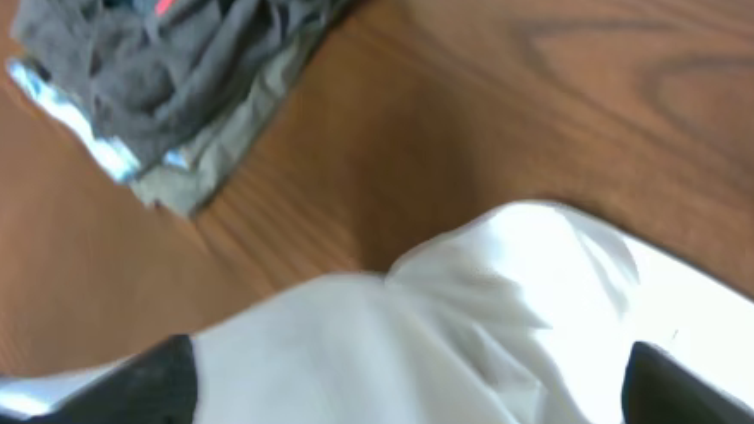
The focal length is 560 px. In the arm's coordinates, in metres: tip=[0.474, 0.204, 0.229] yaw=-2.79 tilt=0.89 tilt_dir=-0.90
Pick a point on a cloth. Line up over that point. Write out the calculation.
Cloth: pixel (153, 71)
Going straight down, the gripper lands at: (568, 406)
Error right in the picture ~ -0.252 m
Error up in the picture ~ 0.216 m
Picture right, in the arm's axes = (cos(yaw), sin(yaw)) = (cos(-2.79), sin(-2.79)) = (-0.939, -0.344)
Picture up, in the arm's axes = (-sin(yaw), cos(yaw)) = (0.344, -0.939)
Move = error right * picture right + error up * picture up = -0.252 * (-0.939, -0.344) + 0.216 * (0.344, -0.939) = (0.311, -0.116) m
Goal = tip + move = (0.474, 0.204) + (0.311, -0.116) = (0.785, 0.088) m
Length of the move = sqrt(0.311**2 + (-0.116)**2) = 0.332 m
Lined up already (within 0.02 m)? 0.332 >= 0.02, so no
